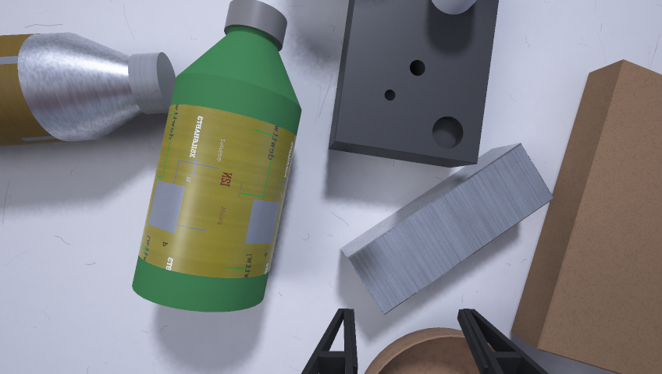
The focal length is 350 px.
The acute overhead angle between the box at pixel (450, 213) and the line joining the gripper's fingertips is 32°.
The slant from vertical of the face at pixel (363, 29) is 90°.
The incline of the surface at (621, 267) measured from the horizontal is 0°.
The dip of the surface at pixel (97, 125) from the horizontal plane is 74°.
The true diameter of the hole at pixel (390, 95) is 0.6 cm.
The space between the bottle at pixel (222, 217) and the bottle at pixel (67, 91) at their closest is 0.3 cm.
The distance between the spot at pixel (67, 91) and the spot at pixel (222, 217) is 9.1 cm.
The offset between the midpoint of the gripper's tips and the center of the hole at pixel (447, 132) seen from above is 8.5 cm.
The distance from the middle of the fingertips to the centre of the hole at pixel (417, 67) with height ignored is 10.9 cm.
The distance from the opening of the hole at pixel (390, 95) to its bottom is 0.5 cm.
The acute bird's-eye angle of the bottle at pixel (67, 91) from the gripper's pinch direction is 5°.
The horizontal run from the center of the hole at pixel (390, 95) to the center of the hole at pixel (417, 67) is 2.1 cm.
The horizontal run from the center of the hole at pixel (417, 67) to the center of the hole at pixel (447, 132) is 3.8 cm.
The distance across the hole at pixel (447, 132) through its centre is 1.7 cm.
